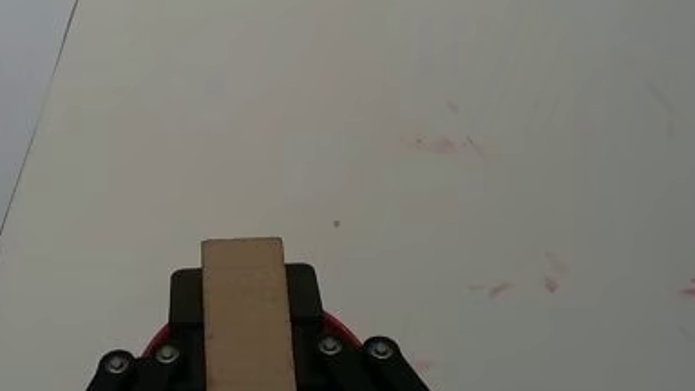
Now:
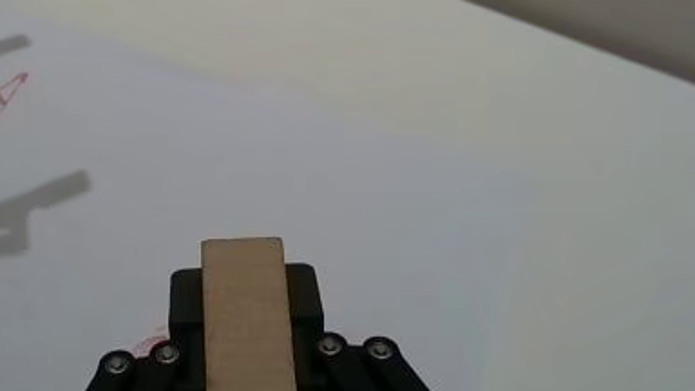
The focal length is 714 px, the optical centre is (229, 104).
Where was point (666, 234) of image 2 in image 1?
out of view
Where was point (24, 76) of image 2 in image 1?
out of view
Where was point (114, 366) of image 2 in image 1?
on the gripper
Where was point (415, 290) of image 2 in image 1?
out of view
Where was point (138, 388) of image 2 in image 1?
on the gripper
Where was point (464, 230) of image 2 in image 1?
out of view
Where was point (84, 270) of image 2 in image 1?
out of view
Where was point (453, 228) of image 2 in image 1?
out of view
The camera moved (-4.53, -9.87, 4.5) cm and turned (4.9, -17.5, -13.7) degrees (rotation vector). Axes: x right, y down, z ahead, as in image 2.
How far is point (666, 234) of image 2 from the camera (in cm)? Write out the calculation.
Same point in image 1: out of view, so can't triangulate
Estimated depth ≈ 24.1 cm
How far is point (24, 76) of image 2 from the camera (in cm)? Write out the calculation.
Same point in image 1: out of view, so can't triangulate
Estimated depth ≈ 28.8 cm
